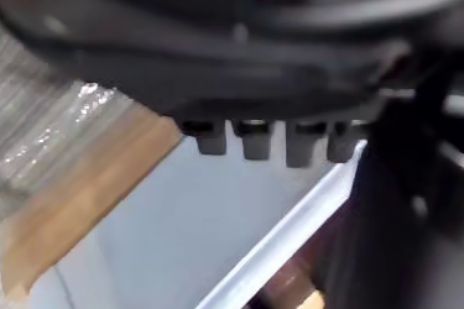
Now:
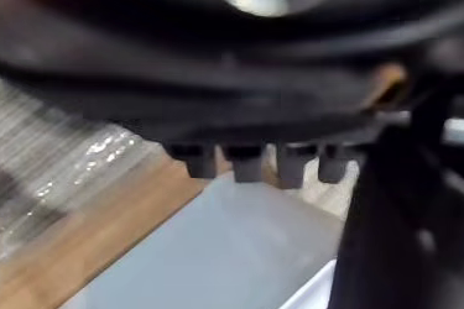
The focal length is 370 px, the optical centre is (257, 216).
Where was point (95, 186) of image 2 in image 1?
[94, 127]
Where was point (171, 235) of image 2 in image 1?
[171, 168]
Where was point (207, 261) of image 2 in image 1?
[207, 189]
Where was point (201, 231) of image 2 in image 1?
[199, 162]
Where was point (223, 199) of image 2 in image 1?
hidden
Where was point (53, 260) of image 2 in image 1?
[63, 203]
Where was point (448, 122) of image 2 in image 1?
moved
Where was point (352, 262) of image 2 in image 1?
on the gripper
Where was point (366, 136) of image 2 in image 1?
on the gripper
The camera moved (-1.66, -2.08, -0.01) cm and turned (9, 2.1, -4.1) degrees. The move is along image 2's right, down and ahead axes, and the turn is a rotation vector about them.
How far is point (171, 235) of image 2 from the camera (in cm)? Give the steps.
In image 1: (171, 168)
Lens distortion: small
Without the rotation = (171, 168) rotated by (-9, -2.1, 4.1) degrees = (159, 220)
Parallax in y = 220 - 235 = -15 px
Pixels from centre = 220 - 216 = 4 px
Depth = (focal length × move down - pixels from centre × move ahead) / parallax = (370 × (-2.08) - 4 × (-0.01)) / (-15) = (-769.6 - (-0.04)) / (-15) = -769.56 / (-15) = 51.3 cm
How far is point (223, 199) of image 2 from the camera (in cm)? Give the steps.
In image 1: hidden, so can't triangulate
Depth by eye ≈ 50.6 cm
